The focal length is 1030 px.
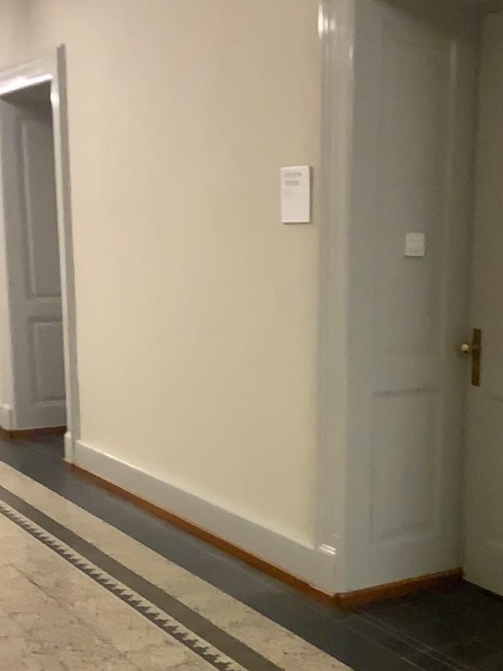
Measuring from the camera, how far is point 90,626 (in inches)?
152

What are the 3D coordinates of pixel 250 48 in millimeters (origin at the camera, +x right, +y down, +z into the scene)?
(2, -1197, 4433)

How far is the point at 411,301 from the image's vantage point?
4.09 m

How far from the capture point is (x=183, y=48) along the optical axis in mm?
4951

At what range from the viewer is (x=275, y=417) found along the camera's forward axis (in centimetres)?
441

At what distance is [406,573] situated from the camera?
165 inches

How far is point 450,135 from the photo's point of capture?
410 cm

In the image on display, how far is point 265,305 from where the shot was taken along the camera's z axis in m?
4.43

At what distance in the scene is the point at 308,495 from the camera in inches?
162

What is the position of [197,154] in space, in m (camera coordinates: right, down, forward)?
(-0.25, -0.83, 4.87)

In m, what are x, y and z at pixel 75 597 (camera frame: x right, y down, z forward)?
(-0.71, 1.06, 4.17)

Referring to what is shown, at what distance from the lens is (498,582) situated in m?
4.15
